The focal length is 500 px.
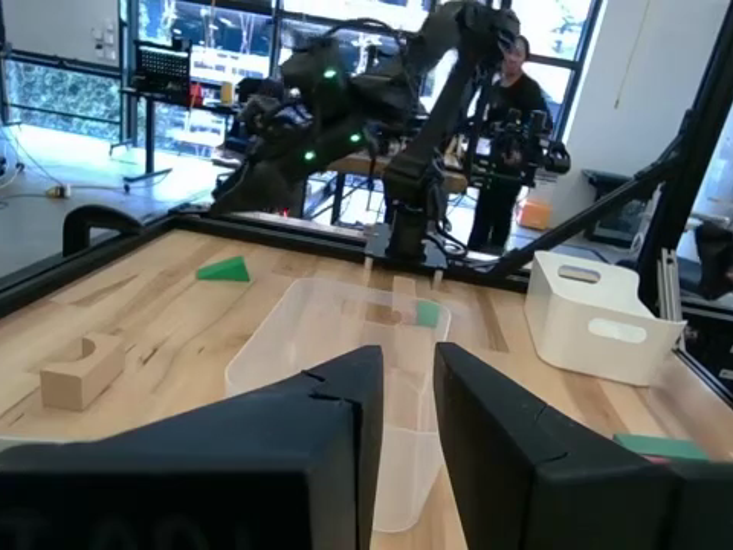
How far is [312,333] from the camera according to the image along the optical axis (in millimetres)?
521

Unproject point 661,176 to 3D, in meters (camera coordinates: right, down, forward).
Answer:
(0.425, -0.142, 0.711)

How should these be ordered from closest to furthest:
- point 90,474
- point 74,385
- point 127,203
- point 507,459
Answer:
point 90,474, point 507,459, point 74,385, point 127,203

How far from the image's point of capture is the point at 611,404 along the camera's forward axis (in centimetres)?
49.1

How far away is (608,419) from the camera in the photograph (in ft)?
1.517

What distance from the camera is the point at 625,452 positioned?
0.061m

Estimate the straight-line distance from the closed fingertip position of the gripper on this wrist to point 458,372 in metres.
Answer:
0.023

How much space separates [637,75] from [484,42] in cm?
381.5

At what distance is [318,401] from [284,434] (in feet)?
0.044

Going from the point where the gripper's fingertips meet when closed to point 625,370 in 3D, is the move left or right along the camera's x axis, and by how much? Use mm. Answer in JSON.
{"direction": "right", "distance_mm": 267}

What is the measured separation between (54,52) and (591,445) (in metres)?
5.142

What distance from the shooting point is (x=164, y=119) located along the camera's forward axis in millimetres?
4128

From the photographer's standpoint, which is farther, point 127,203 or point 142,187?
point 142,187

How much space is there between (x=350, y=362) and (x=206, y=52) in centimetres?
436.1

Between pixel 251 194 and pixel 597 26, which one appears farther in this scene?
pixel 597 26

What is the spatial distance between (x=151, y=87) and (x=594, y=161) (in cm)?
354.1

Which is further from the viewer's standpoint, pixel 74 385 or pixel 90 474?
pixel 74 385

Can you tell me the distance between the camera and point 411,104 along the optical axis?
23.92 inches

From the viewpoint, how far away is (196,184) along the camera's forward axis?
404.4 cm

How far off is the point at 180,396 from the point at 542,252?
0.512 metres

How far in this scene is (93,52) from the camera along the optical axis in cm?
405.3

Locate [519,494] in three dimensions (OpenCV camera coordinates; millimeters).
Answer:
(19, 27, 61)

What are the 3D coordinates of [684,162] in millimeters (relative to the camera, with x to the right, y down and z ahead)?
(449, -158, 697)

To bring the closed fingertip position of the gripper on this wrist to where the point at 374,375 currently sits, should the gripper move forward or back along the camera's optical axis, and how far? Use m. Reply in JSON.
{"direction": "back", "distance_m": 0.020}

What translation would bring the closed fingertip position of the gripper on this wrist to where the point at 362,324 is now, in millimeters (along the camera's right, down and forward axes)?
(-14, 37, 456)

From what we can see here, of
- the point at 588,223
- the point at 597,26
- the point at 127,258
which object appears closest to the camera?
the point at 127,258

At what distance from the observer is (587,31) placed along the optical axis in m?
3.778
